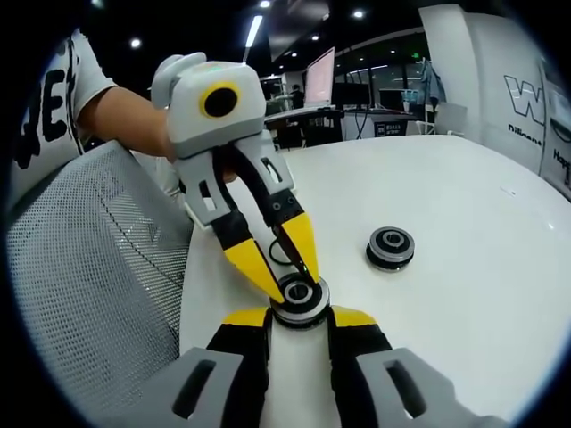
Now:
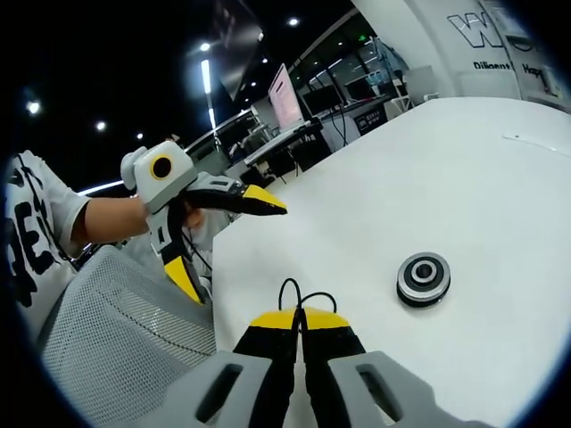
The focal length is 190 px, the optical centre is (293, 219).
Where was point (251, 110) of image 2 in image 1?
[281, 77]
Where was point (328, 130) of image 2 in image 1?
[346, 122]
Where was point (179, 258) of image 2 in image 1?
moved
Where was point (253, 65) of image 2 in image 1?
[305, 38]
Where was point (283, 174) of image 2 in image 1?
[289, 147]
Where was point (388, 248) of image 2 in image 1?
[368, 220]
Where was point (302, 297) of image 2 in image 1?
hidden
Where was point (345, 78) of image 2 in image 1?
[383, 83]
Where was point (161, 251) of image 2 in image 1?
moved
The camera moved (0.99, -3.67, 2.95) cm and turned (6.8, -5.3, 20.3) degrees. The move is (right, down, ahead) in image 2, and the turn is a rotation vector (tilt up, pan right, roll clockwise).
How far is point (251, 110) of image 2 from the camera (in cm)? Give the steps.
Same point in image 1: (281, 77)
Lens distortion: too large to triangulate
Depth by eye ≈ 429.8 cm
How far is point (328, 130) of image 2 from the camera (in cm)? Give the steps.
Same point in image 1: (346, 122)
Lens distortion: too large to triangulate
Depth by eye ≈ 193.4 cm
